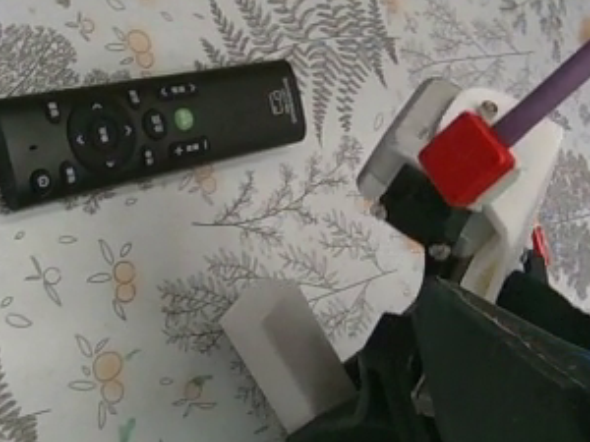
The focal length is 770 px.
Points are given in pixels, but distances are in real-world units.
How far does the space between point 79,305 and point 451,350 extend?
181 mm

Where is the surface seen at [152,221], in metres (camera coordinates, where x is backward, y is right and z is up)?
(-0.310, -0.058, 0.000)

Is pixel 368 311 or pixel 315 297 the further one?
pixel 368 311

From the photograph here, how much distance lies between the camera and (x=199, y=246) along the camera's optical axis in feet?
1.072

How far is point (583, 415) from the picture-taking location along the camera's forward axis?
9.1 cm

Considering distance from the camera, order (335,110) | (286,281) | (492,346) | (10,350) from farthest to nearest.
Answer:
(335,110) → (286,281) → (10,350) → (492,346)

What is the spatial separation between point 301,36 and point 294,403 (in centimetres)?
17.9

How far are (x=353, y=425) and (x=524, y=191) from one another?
0.112 meters

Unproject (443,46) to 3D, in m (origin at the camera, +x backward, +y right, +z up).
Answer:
(-0.477, 0.089, 0.106)

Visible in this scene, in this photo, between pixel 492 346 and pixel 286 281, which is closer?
pixel 492 346

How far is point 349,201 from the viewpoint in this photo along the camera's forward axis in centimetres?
40.0

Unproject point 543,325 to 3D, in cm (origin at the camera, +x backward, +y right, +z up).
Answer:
(-25.6, 7.8, -3.3)

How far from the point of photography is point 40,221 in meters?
0.274

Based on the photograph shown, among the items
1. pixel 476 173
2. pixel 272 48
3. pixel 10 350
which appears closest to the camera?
pixel 476 173

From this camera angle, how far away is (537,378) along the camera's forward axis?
0.102m

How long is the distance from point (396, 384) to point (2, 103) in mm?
160

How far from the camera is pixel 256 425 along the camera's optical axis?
0.340 meters

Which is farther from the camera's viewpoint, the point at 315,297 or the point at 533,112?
the point at 315,297

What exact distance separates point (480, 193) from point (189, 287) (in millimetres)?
152

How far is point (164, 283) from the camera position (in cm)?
31.2

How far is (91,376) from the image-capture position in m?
0.283

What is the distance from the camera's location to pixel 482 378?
12.1cm

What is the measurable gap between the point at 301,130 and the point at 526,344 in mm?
257
